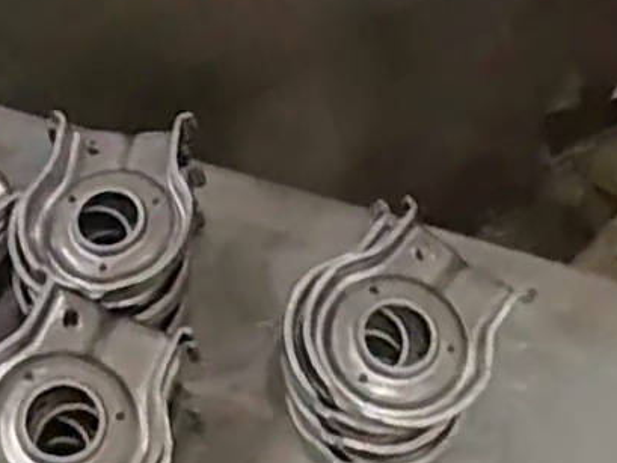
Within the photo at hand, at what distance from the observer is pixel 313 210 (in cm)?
73.2

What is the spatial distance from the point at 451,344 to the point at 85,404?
0.206 m

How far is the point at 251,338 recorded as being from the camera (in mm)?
622

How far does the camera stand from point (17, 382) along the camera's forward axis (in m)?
0.508

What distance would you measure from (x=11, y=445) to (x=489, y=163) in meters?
1.604

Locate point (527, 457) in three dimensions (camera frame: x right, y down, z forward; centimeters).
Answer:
(12.4, 12.9, 57.4)

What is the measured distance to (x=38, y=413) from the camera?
521 mm

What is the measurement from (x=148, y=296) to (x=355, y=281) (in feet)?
0.401

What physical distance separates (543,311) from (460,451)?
10.5 centimetres

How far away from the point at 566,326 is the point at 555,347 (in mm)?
16

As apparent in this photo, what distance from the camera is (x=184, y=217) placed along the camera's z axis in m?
0.582

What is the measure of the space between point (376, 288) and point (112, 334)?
0.155 m

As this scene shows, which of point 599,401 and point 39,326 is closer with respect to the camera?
point 39,326

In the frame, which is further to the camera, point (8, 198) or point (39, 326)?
point (8, 198)

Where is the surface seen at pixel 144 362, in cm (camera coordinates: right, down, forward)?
(-9.4, 7.5, 55.4)

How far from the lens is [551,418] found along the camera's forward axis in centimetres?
58.8

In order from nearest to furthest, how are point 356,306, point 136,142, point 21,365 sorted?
point 21,365 < point 356,306 < point 136,142

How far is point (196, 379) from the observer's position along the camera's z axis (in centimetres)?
60.0

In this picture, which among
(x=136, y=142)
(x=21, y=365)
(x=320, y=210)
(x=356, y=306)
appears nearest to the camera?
(x=21, y=365)

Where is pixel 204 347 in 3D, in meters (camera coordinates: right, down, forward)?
(-0.066, 0.073, 0.610)

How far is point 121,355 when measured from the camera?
1.796ft

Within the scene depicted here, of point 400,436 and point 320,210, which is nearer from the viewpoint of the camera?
point 400,436

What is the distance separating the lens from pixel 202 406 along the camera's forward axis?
23.30 inches
